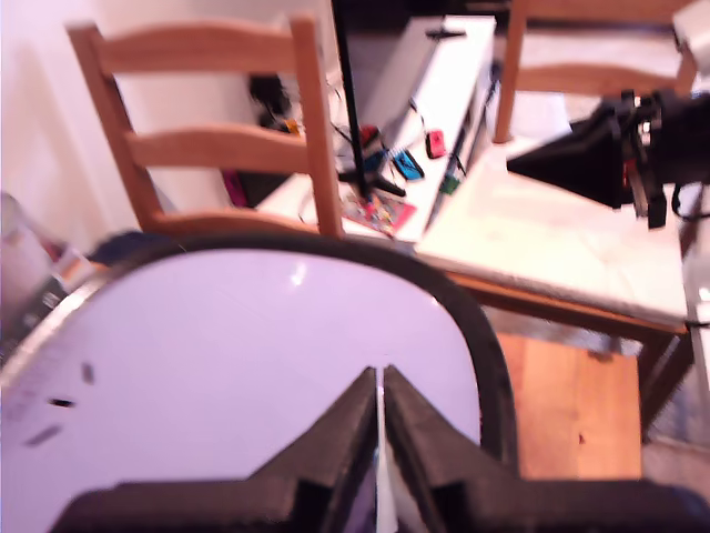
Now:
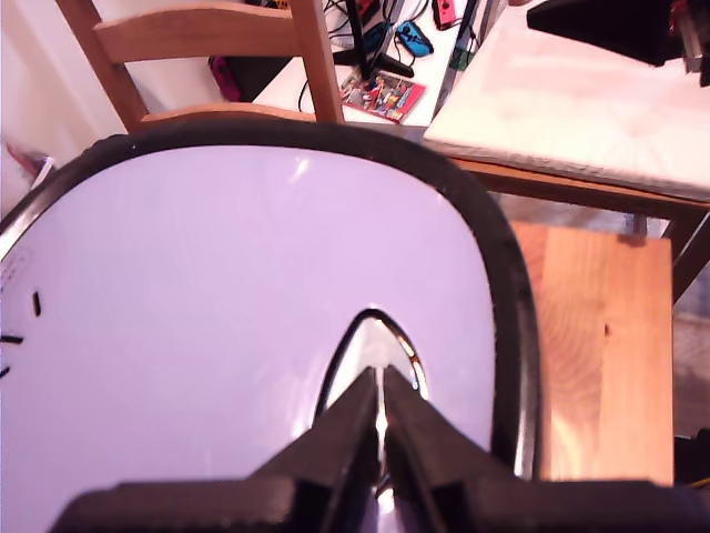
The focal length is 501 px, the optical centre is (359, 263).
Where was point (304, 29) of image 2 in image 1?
[315, 154]
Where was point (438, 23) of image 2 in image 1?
[430, 154]
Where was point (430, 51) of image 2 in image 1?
[422, 176]
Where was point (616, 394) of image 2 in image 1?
hidden
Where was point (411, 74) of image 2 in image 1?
[403, 195]
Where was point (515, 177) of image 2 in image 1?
[496, 292]
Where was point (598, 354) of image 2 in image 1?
[573, 462]
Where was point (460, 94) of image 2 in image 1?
[449, 216]
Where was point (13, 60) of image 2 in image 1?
[49, 158]
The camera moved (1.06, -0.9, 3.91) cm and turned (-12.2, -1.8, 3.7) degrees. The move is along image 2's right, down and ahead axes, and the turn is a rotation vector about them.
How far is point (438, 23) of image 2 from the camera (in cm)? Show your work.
In image 1: (430, 154)
Lens distortion: small
With the camera's turn undone = (430, 154) rotated by (12.2, 1.8, -3.7) degrees = (441, 29)
Shift in y = 29 - 23 = 6 px, too small to triangulate
Estimated depth ≈ 113.2 cm
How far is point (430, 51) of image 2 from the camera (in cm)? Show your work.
In image 1: (422, 176)
Lens distortion: small
With the camera's turn undone = (422, 176) rotated by (12.2, 1.8, -3.7) degrees = (433, 55)
Shift in y = 55 - 51 = 4 px, too small to triangulate
Estimated depth ≈ 109.0 cm
